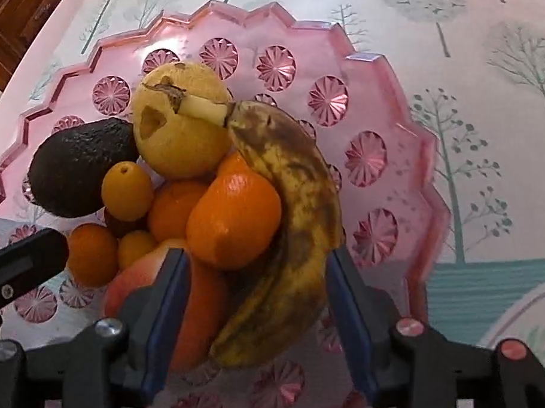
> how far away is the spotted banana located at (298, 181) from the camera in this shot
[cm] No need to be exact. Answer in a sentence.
In camera coordinates, the spotted banana located at (298, 181) has a depth of 17 cm.
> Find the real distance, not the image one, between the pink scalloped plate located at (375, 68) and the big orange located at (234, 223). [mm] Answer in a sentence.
Measured point to point, the pink scalloped plate located at (375, 68) and the big orange located at (234, 223) are 107 mm apart.
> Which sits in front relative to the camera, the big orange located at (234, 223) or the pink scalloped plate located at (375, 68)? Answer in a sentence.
Measured from the camera, the closer of the big orange located at (234, 223) and the pink scalloped plate located at (375, 68) is the big orange.
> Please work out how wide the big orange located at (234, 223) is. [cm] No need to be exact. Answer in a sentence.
Side to side, the width of the big orange located at (234, 223) is about 4 cm.
